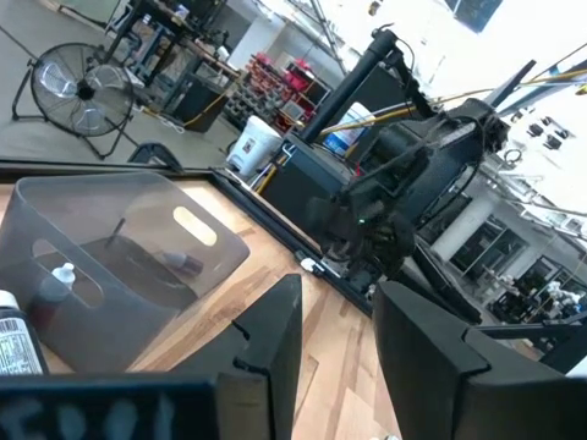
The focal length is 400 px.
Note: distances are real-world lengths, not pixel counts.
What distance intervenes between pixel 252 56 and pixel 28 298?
396.2 cm

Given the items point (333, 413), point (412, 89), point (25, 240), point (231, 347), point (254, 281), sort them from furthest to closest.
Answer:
point (412, 89) → point (254, 281) → point (333, 413) → point (25, 240) → point (231, 347)

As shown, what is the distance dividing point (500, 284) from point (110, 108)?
343.8 cm

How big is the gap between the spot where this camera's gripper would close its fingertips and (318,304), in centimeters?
52.2

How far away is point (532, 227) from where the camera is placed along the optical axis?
3671 millimetres

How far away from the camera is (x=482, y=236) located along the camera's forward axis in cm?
363.1

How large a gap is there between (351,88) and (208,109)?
2.61 m

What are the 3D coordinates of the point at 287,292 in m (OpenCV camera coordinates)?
(-0.001, 0.017, 0.092)

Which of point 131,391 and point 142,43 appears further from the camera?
point 142,43

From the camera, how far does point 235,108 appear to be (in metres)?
3.69

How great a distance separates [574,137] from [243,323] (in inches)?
168.75

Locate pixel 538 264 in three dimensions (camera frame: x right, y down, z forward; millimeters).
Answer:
(2229, 406, 3508)

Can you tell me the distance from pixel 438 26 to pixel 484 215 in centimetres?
179.3

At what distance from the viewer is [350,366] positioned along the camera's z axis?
524mm

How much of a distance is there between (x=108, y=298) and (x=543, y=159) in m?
4.15

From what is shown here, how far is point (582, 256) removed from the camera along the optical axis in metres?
3.52

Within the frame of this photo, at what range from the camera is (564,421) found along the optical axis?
1.54 inches

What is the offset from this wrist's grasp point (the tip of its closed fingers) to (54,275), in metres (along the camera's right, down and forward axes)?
(-0.170, 0.016, 0.153)

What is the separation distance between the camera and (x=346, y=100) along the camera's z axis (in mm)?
1119

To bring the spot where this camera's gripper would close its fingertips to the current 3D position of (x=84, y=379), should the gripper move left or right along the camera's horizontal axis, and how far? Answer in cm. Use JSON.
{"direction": "left", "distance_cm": 3.2}

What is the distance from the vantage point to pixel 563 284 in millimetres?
3450

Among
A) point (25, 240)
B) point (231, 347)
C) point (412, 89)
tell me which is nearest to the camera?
point (231, 347)

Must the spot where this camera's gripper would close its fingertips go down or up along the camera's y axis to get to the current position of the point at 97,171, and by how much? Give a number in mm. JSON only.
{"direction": "up", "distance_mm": 80}

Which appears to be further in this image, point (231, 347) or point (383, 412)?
point (383, 412)

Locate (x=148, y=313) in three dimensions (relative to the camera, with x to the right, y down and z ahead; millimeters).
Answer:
(-95, 62, 262)

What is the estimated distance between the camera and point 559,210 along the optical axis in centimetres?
356.0

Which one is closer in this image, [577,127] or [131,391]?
[131,391]
